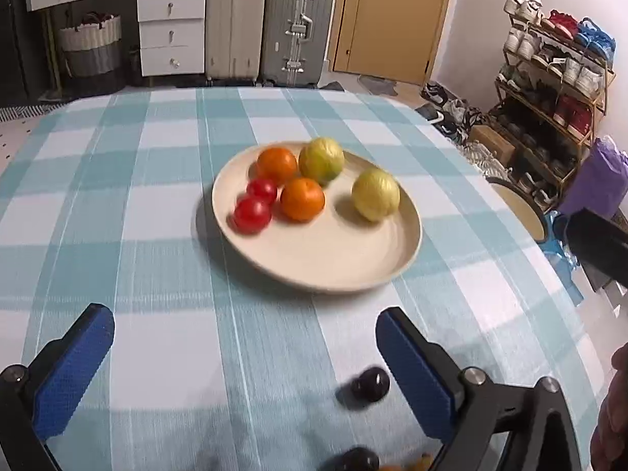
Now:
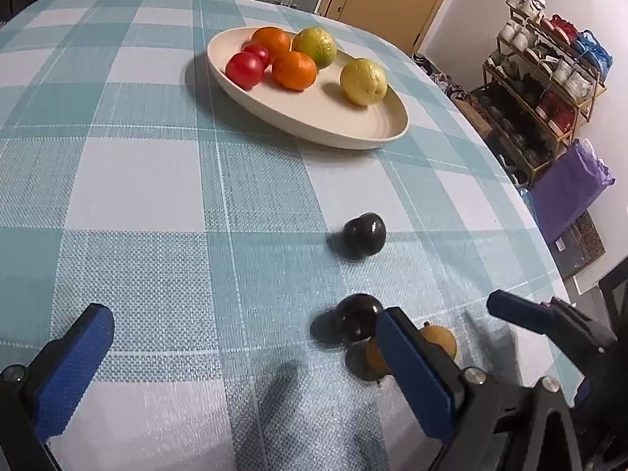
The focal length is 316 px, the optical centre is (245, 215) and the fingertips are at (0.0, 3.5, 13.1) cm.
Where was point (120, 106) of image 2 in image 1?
[138, 273]
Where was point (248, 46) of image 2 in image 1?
[253, 181]
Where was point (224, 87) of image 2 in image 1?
[233, 245]
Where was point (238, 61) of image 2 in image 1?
[245, 209]
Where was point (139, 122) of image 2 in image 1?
[158, 292]
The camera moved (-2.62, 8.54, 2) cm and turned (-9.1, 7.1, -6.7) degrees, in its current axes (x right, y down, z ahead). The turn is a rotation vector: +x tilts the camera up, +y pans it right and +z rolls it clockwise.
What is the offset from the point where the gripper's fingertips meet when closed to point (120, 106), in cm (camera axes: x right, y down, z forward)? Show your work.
In image 1: (138, 273)
Lens distortion: too large to triangulate
Depth: about 23.3 cm
Right of the camera: about -10.2 cm
Down from the camera: about -9.0 cm
Offset = (right, down, depth) - fingertips = (-10.2, -9.0, 23.3) - (0.0, 3.5, 13.1) = (-10.2, -12.5, 10.2) cm
Between the fingers? no
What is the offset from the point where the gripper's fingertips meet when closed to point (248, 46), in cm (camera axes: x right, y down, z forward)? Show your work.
In image 1: (253, 181)
Lens distortion: too large to triangulate
Depth: about 28.5 cm
Right of the camera: about 0.3 cm
Down from the camera: about -17.0 cm
Offset = (right, down, depth) - fingertips = (0.3, -17.0, 28.5) - (0.0, 3.5, 13.1) = (0.3, -20.5, 15.4) cm
Between the fingers? no
